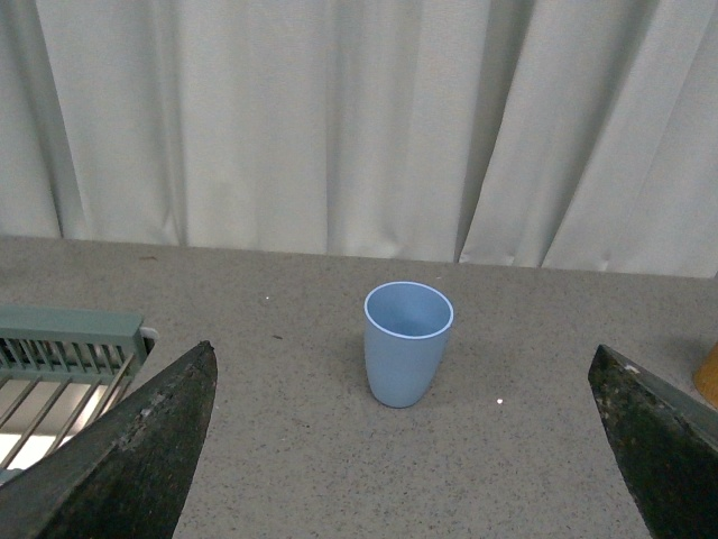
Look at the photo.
The breadth of the cup at column 410, row 314 is about 7.0 centimetres.
Measured end to end, the cup at column 410, row 314 is approximately 11.6 centimetres.
